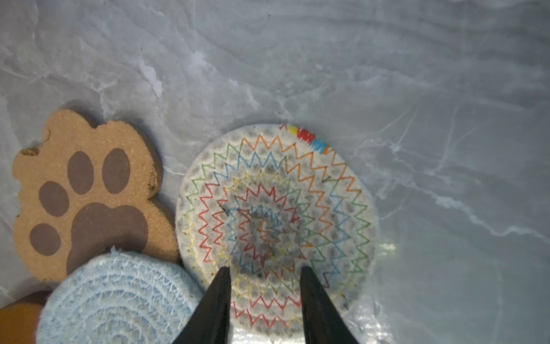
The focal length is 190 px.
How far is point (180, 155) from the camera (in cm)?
11.5
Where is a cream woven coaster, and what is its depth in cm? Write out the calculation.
Location: (273, 193)
Edge pixels: (209, 144), (346, 313)
Size in pixels = √((346 - 209)² + (313 - 144)²) = 218 px
Real size ≈ 10.9 cm
Distance = focal length · real size / size in pixels = 190 · 10.9 / 218 = 9.5 cm
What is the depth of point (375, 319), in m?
0.10
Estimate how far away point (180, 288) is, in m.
0.10
